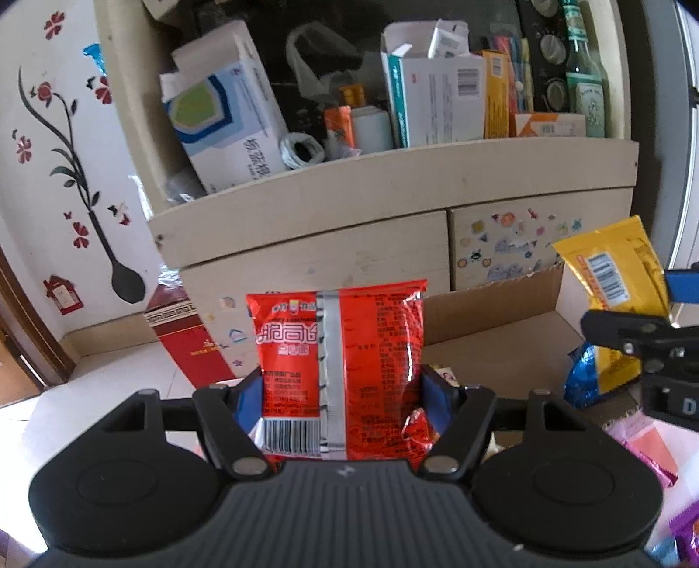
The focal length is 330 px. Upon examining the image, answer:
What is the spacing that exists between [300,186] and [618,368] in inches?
9.93

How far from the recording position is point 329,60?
274mm

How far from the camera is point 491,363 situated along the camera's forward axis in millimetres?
298

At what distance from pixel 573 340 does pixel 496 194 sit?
0.179 m

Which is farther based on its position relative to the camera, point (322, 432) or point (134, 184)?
point (134, 184)

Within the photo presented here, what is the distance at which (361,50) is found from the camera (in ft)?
0.891

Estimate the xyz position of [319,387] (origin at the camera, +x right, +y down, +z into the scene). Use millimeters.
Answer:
(-11, 38, 127)

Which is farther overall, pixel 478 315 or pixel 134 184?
pixel 134 184

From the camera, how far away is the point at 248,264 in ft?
0.947

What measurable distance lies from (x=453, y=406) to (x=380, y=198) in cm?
20.3

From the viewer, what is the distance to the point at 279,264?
291mm

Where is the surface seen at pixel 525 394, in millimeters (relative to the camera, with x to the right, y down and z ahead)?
(166, 93, 257)

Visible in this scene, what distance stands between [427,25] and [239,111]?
6.68 inches

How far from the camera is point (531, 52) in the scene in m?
0.250

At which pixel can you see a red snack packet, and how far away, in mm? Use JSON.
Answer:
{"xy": [341, 350], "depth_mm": 133}

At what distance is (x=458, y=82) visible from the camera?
0.209m

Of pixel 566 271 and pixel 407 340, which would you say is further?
pixel 566 271

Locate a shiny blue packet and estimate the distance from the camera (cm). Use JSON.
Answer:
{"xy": [586, 380], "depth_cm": 19.8}

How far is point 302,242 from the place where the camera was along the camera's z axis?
0.281m
